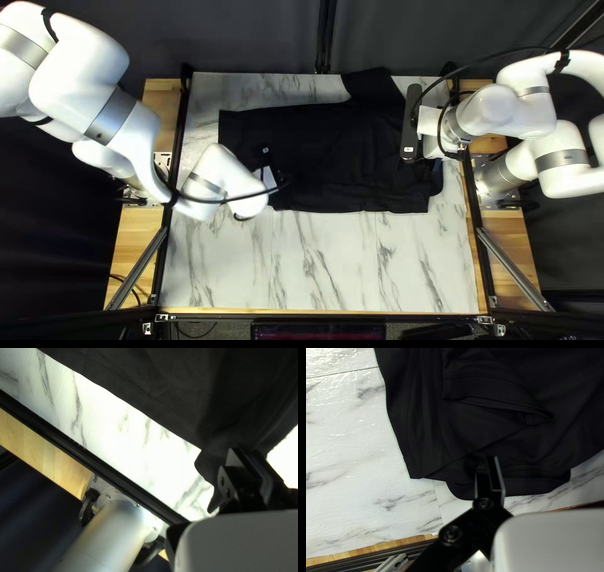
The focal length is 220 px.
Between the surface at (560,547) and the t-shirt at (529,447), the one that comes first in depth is the surface at (560,547).
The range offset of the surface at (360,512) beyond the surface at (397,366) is 88 mm.
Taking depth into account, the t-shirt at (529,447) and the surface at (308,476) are 328 mm apart.
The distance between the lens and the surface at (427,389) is 277 mm.
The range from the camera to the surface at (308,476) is 326 mm.
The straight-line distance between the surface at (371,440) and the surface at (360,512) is 125 mm.
